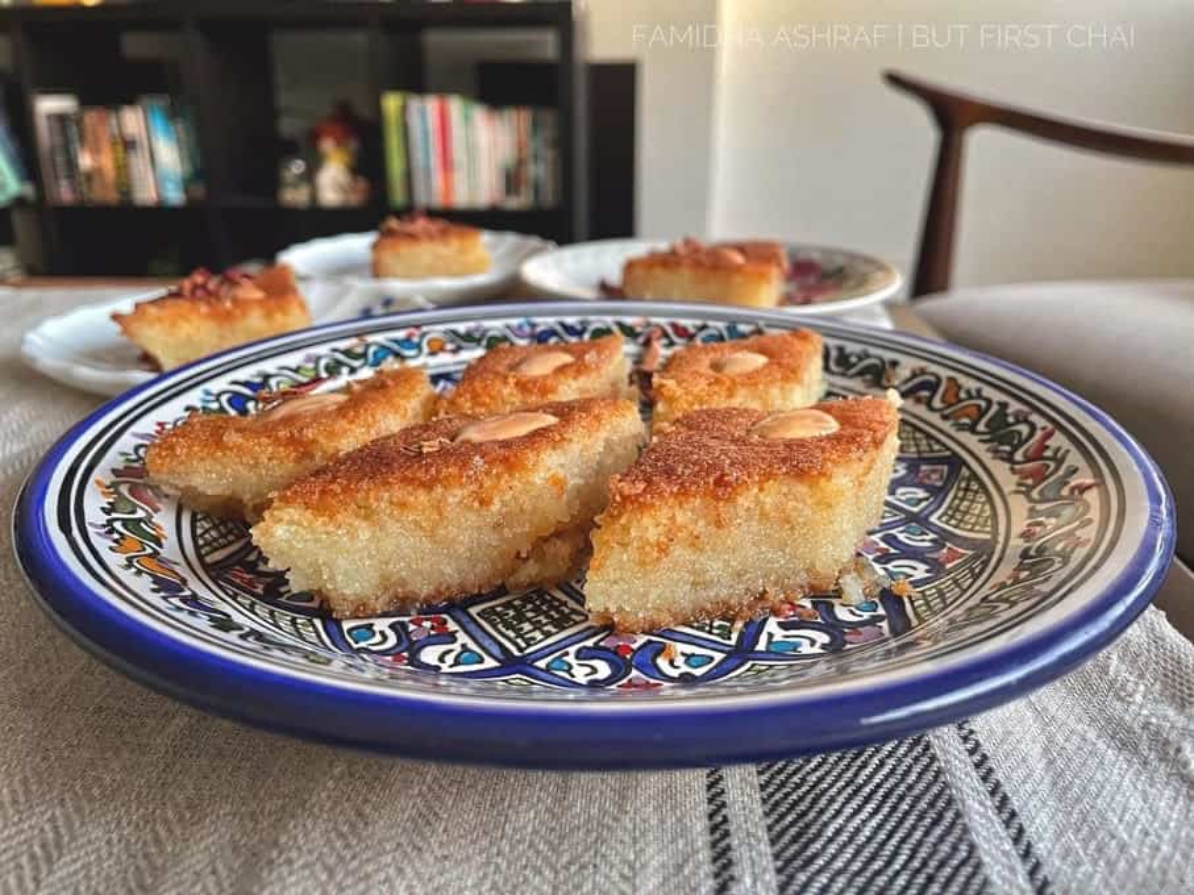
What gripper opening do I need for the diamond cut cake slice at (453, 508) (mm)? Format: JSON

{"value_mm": 39}

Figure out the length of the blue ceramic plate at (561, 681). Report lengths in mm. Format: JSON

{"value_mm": 234}

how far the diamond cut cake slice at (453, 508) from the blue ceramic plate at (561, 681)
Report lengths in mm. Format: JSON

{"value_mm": 49}

